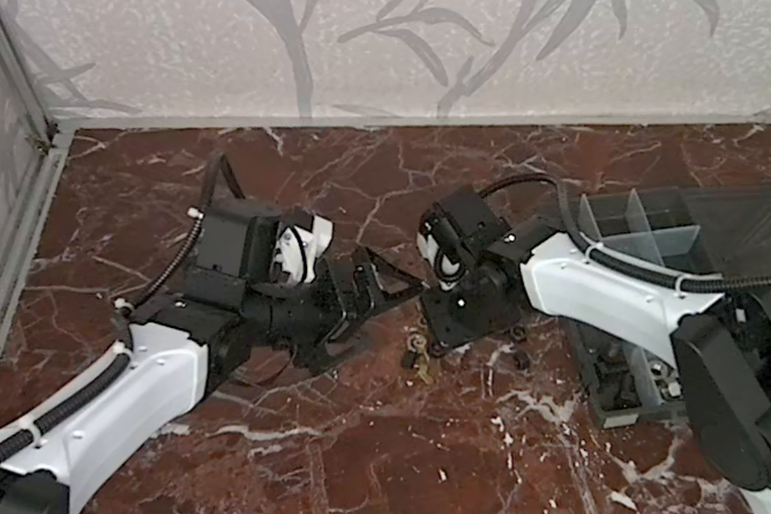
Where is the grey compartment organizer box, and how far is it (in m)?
(650, 225), 1.055 m
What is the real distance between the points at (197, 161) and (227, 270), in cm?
54.3
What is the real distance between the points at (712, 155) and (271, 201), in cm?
62.6
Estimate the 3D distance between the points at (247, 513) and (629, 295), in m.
0.485
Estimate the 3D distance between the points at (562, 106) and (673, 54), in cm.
17.4
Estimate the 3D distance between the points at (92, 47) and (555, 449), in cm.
80.7
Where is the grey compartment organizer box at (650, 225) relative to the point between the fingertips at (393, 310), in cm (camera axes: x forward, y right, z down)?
20.3, 31.5, -7.8
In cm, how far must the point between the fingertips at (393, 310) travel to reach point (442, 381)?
17.5
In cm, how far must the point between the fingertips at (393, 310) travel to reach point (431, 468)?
19.3
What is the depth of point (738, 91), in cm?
125.7
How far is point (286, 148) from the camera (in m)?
1.222
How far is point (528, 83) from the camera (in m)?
1.243
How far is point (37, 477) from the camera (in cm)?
45.7
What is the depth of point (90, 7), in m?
1.126
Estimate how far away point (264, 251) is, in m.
0.720
